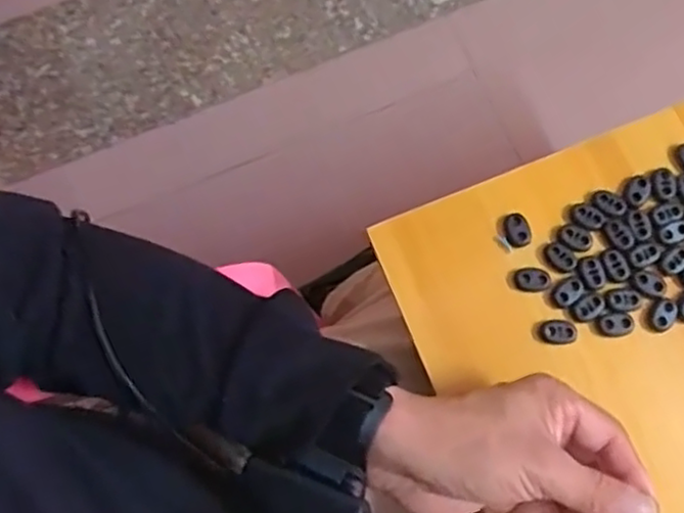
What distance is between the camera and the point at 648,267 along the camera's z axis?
41.4 centimetres

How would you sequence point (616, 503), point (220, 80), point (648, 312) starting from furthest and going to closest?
1. point (220, 80)
2. point (648, 312)
3. point (616, 503)

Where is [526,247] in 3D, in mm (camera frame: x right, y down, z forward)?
(114, -5, 423)

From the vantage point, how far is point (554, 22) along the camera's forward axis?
0.994 metres

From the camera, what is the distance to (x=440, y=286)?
0.429 m

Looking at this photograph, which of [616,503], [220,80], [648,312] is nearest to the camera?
[616,503]

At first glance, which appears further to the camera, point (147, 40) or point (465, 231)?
point (147, 40)

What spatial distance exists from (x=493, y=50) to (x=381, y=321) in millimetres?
660

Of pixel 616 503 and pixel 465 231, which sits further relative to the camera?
pixel 465 231

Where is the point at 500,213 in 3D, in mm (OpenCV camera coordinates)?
(99, -27, 428)

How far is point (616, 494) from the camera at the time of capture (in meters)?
0.326

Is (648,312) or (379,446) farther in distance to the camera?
(648,312)

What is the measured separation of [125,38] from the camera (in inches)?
40.70

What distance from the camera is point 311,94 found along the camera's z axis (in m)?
0.986

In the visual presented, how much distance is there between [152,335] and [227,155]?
0.661 meters

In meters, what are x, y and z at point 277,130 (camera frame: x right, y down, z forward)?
(-0.091, -0.180, 0.993)

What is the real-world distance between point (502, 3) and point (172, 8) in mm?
493

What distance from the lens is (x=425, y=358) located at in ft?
1.404

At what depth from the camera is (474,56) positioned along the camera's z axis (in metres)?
0.999

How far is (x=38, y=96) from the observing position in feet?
3.341

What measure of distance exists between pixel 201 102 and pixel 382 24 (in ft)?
0.928

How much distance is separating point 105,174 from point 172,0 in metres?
0.286

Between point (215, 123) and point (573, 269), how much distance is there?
0.679 meters
